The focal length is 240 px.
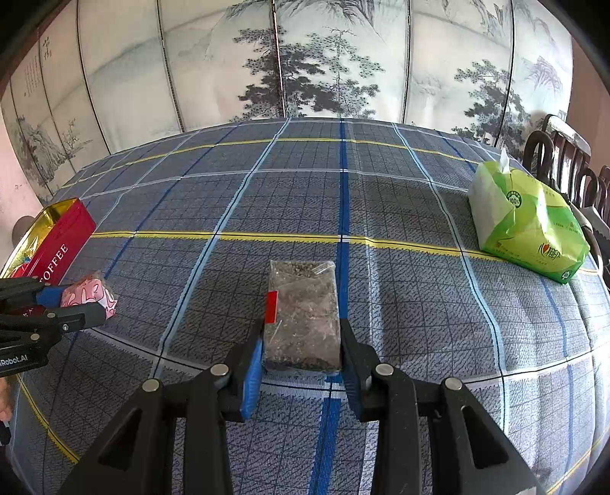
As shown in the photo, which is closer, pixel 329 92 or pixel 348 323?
pixel 348 323

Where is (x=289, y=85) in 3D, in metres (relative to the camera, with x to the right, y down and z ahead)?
(-0.040, -0.659, 0.685)

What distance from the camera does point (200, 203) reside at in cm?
22.3

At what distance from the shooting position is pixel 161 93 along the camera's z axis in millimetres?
698

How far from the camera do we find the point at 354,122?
377 millimetres

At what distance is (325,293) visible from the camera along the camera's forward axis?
0.372ft

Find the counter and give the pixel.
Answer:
(381, 190)

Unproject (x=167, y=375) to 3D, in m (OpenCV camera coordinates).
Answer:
(-0.080, 0.067, 0.112)

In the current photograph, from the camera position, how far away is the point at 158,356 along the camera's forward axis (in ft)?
0.394

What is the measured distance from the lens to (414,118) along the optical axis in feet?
2.497

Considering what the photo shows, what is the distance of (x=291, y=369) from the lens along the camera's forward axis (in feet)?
0.307

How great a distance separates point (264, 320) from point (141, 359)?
0.095m

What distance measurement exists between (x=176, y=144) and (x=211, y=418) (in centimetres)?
49.3

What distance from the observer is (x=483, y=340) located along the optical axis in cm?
10.9

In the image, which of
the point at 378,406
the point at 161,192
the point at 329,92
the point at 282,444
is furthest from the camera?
the point at 329,92

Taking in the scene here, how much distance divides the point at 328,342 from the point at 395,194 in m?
0.175

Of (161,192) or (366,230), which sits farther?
(161,192)

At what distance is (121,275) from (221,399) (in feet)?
0.557

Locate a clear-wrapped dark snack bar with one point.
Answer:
(303, 316)
